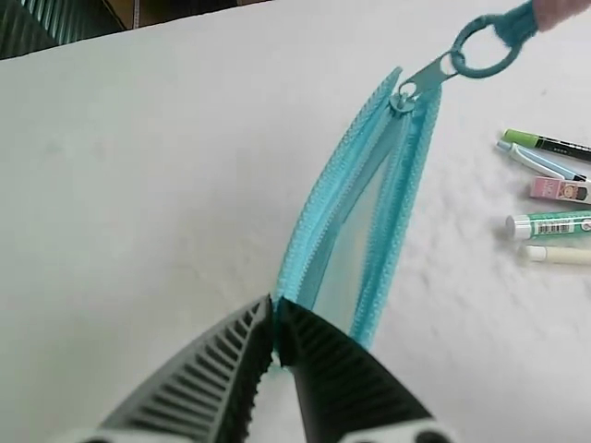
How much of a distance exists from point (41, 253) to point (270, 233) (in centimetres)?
20.7

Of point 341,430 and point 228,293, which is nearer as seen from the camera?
point 341,430

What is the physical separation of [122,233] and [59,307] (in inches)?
3.09

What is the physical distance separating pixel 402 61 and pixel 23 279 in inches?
15.47

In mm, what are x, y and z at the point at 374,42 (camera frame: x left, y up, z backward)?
(-75, 173, -403)

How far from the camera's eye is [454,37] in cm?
39.1

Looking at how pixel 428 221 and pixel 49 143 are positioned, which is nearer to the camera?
pixel 428 221

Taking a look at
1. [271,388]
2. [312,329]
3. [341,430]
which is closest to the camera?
[341,430]

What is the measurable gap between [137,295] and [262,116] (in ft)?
0.637

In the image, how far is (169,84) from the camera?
1.378ft

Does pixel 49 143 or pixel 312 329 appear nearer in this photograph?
pixel 312 329

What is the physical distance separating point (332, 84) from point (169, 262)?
0.722ft

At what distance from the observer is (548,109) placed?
35.0cm

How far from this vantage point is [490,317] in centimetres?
30.2

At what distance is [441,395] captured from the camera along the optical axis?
290mm

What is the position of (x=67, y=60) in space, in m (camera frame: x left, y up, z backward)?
(0.246, 0.174, -0.451)

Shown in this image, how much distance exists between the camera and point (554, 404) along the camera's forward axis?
0.916ft

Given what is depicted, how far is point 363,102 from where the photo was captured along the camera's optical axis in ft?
1.250

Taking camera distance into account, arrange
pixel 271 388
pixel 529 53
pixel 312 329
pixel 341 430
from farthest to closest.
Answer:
pixel 529 53 → pixel 271 388 → pixel 312 329 → pixel 341 430

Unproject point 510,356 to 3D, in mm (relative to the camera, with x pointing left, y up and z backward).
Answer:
(-149, -94, -292)

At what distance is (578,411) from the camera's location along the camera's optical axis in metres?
0.276

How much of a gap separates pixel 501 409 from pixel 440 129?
0.723 ft

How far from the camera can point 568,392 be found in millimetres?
280
